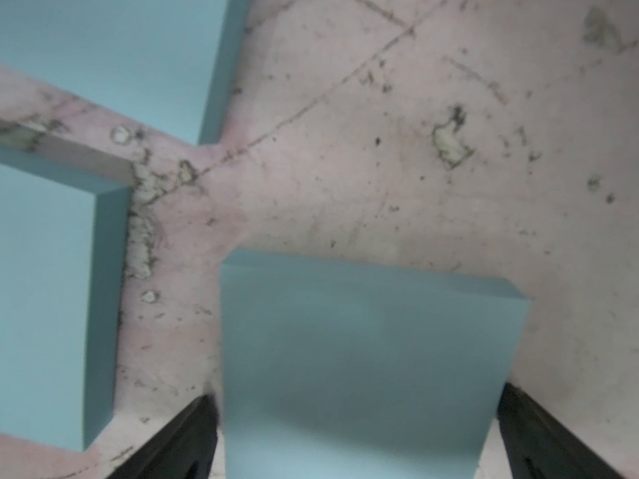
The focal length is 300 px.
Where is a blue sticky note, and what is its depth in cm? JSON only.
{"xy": [366, 357], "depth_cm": 7.8}
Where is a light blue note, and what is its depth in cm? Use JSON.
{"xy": [137, 44], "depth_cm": 5.8}
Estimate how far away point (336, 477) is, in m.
0.091
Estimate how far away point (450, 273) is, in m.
0.083
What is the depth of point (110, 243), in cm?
7.4
